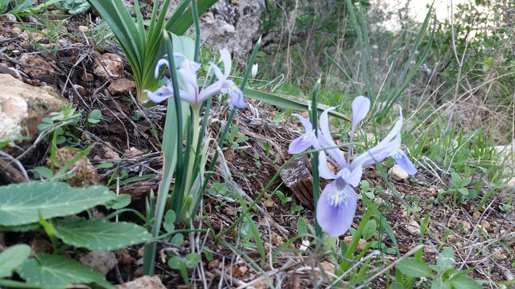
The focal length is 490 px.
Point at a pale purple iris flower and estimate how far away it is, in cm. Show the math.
Position in the image: (349, 171)
Endpoints: (322, 228), (369, 101)
Size in pixels = √((369 - 322)² + (228 - 101)²) = 135 px
Real size ≈ 6.9 cm
Distance = focal length × real size / size in pixels = 490 × 6.9 / 135 = 25.0 cm
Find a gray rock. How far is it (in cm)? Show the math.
Position in the image: (99, 261)
Endpoints: (79, 258), (116, 263)
Size in pixels = √((116 - 79)² + (263 - 258)²) = 37 px
Real size ≈ 1.7 cm
Distance = focal length × real size / size in pixels = 490 × 1.7 / 37 = 22.5 cm
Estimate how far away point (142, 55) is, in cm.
34.5
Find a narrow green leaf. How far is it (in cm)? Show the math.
Position in the image: (284, 102)
Endpoints: (198, 83), (350, 119)
Size in pixels = √((350 - 198)² + (119 - 83)²) = 156 px
Real size ≈ 10.7 cm
Distance = focal length × real size / size in pixels = 490 × 10.7 / 156 = 33.6 cm
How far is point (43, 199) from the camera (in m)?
0.21
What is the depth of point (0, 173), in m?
0.23
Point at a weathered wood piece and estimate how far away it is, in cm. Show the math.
Position in the image: (299, 180)
Endpoints: (293, 160), (312, 210)
Size in pixels = √((312 - 293)² + (210 - 160)²) = 53 px
Real size ≈ 3.6 cm
Distance = focal length × real size / size in pixels = 490 × 3.6 / 53 = 33.3 cm
